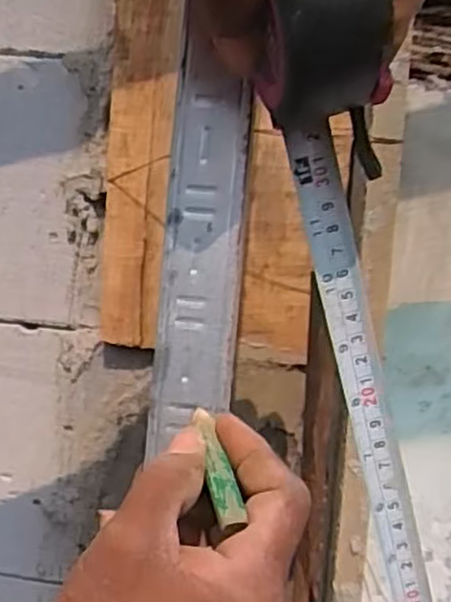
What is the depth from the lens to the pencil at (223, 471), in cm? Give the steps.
Opposite edges: (199, 408), (236, 531)
Physical span parallel to the image plane: about 5.1 cm
Apparent span = sqrt((236 - 199)^2 + (531 - 408)^2) = 128 px
Focal length: about 720 px
Distance = focal length * physical span / apparent span = 720 * 5.1 / 128 = 28.7 cm
